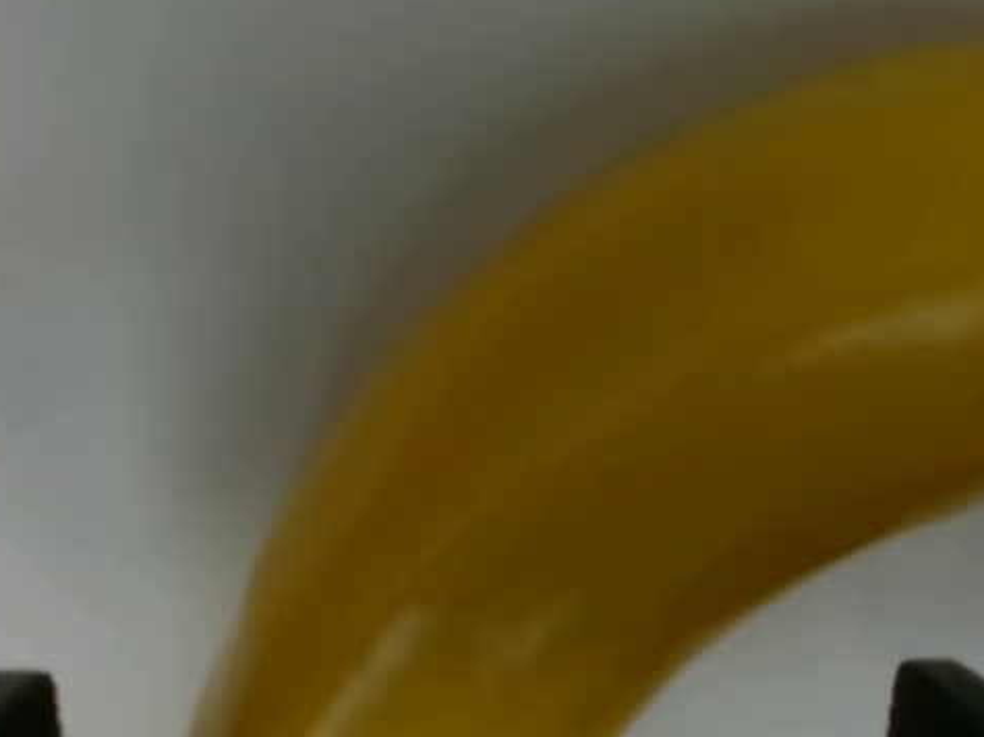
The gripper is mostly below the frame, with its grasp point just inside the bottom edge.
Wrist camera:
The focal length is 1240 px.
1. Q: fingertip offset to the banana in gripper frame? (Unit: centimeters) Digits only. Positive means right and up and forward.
0.9, 2.9, -1.0
